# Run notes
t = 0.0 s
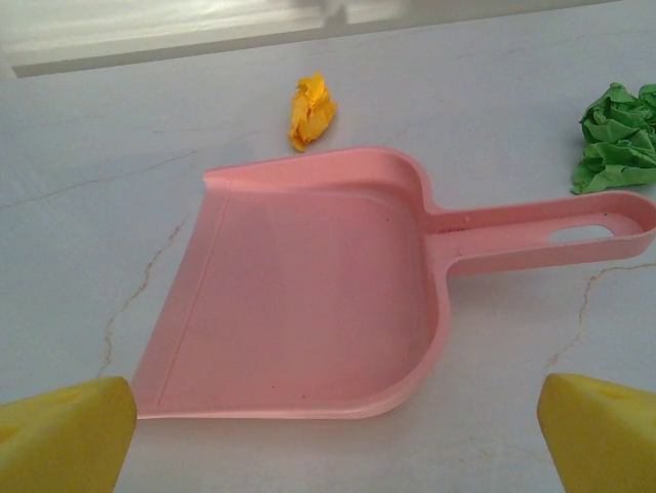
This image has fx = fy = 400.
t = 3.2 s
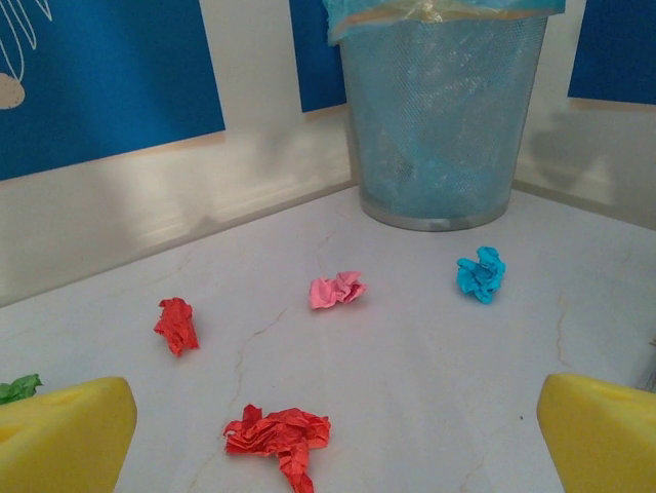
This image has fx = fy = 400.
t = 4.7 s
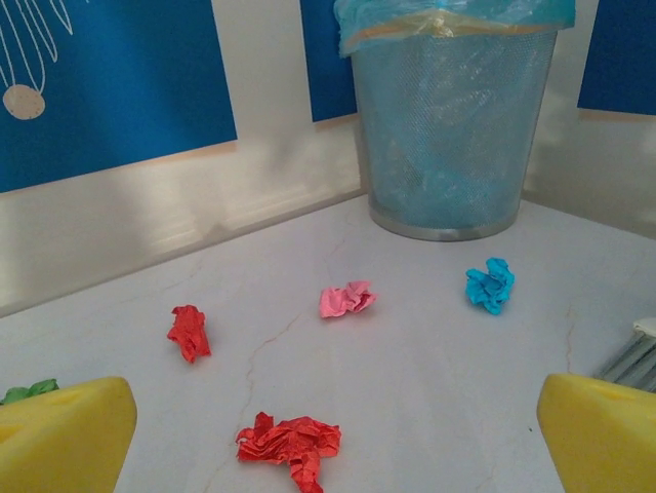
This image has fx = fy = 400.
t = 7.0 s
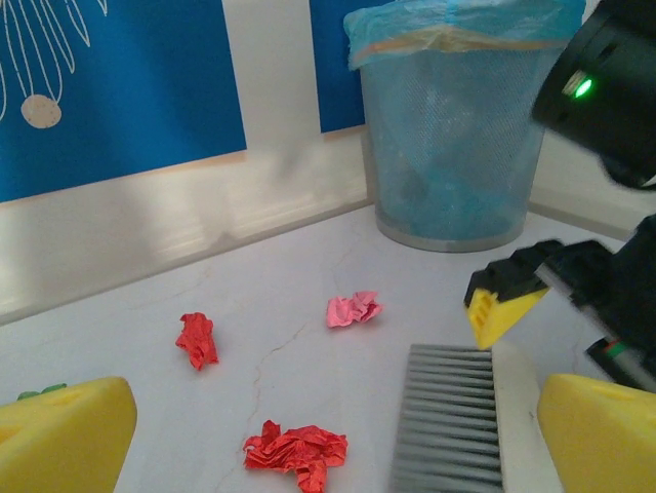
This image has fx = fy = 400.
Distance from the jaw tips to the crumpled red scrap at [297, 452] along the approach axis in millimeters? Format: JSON {"estimate_mm": 110}
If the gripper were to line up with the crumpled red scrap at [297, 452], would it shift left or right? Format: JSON {"estimate": "left"}
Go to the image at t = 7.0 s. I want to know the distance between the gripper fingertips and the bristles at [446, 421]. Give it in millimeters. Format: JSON {"estimate_mm": 241}
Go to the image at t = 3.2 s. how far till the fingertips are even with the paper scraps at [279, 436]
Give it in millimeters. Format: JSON {"estimate_mm": 109}
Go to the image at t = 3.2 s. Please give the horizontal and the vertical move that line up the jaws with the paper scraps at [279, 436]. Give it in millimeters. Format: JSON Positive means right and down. {"right_mm": -34, "down_mm": 149}
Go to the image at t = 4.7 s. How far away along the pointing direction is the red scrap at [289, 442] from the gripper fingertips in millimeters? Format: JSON {"estimate_mm": 112}
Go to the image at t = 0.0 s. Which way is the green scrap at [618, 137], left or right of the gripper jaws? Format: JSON {"estimate": "right"}
